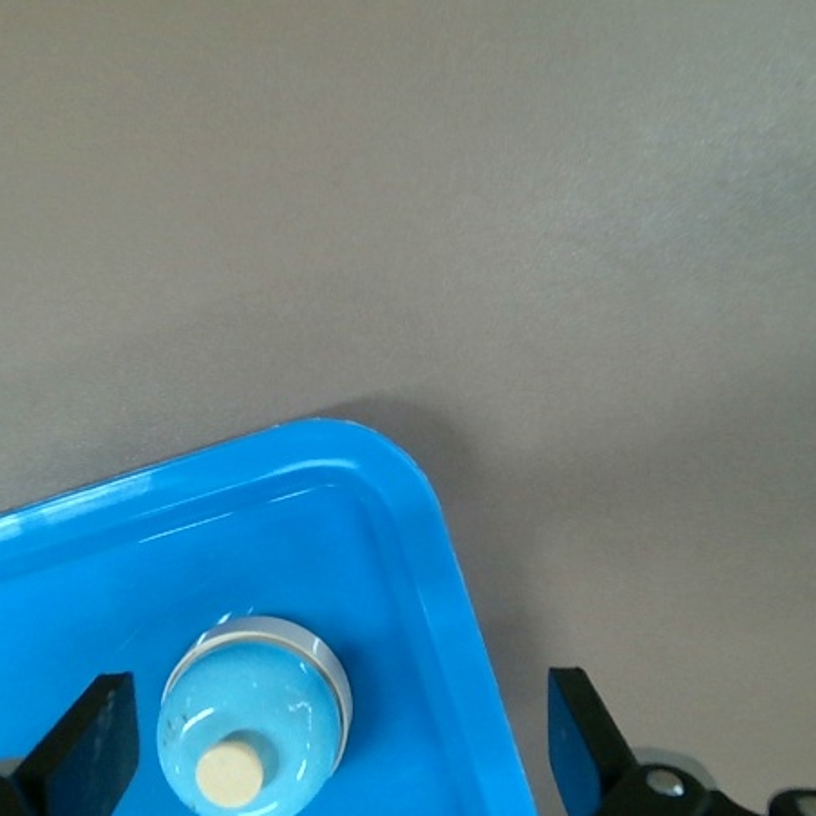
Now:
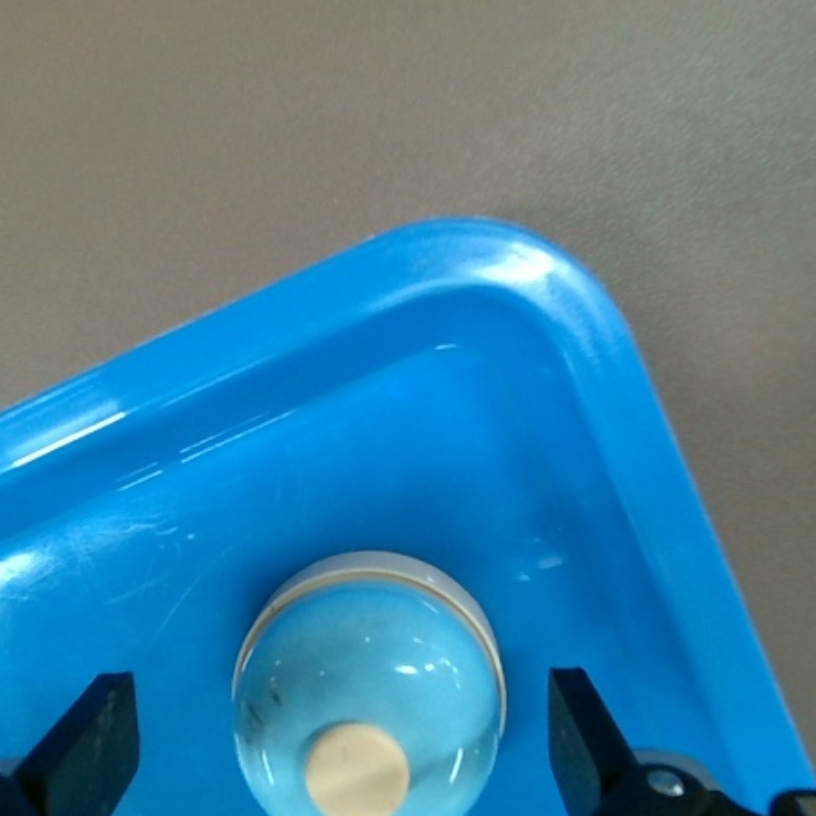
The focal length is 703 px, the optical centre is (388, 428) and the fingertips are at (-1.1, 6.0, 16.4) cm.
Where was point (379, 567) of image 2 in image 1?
[268, 632]
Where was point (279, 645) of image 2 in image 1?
[194, 680]
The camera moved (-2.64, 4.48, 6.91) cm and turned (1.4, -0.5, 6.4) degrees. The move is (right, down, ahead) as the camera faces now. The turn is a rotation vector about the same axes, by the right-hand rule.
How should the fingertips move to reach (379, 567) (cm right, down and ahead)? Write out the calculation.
In image 1: (268, 632)
Lens distortion: small
Corrected for the turn = (268, 632) rotated by (-1.4, 0.5, -6.4) degrees = (298, 662)
Parallax in y = 662 - 567 = 95 px
Pixels from centre = 662 - 428 = 234 px
Depth = (focal length × move down - pixels from centre × move ahead) / parallax = (703 × 4.48 - 234 × 6.91) / 95 = (3149.44 - 1616.94) / 95 = 1532.5 / 95 = 16.1 cm
Right of the camera = (x - centre x) × depth / focal length = (379 - 388) × 16.1 / 703 = -0.2 cm
Down from the camera = (y - centre y) × depth / focal length = (567 - 428) × 16.1 / 703 = 3.2 cm
From the fingertips = (right, down, depth) - fingertips = (-0.2, 3.2, 16.1) - (-1.1, 6.0, 16.4) = (0.9, -2.8, -0.3) cm
Between the fingers? no
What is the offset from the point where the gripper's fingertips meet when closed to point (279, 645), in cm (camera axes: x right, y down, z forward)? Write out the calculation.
In image 1: (194, 680)
Lens distortion: small
Corrected for the turn = (194, 680) rotated by (-1.4, 0.5, -6.4) degrees = (229, 719)
Parallax in y = 719 - 645 = 74 px
Pixels from centre = 719 - 428 = 291 px
Depth = (focal length × move down - pixels from centre × move ahead) / parallax = (703 × 4.48 - 291 × 6.91) / 74 = (3149.44 - 2010.81) / 74 = 1138.63 / 74 = 15.4 cm
Right of the camera = (x - centre x) × depth / focal length = (279 - 388) × 15.4 / 703 = -2.4 cm
Down from the camera = (y - centre y) × depth / focal length = (645 - 428) × 15.4 / 703 = 4.8 cm
From the fingertips = (right, down, depth) - fingertips = (-2.4, 4.8, 15.4) - (-1.1, 6.0, 16.4) = (-1.3, -1.2, -1.0) cm
Between the fingers? maybe
